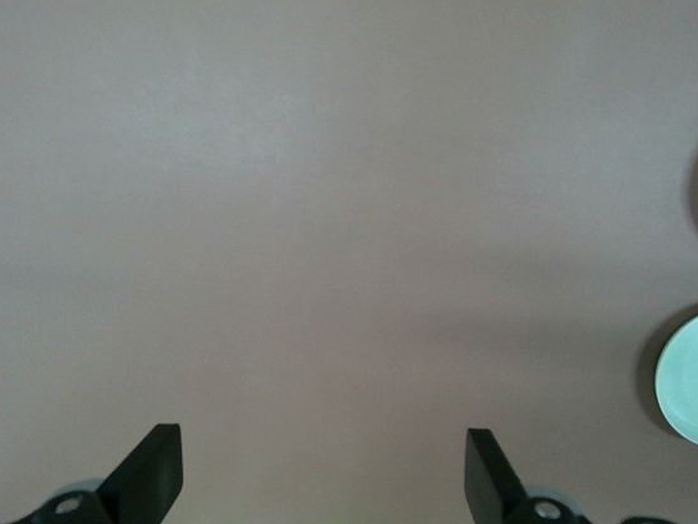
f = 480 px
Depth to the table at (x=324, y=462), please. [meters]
I'd say 0.677 m.

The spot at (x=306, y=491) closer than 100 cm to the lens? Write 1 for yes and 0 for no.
1

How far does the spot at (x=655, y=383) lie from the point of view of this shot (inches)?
About 24.3 in.

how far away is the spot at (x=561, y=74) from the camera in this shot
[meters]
About 0.579 m.

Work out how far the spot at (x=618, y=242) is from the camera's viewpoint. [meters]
About 0.608 m from the camera.

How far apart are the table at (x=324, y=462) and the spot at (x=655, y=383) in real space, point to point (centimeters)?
Estimated: 45.6 cm.

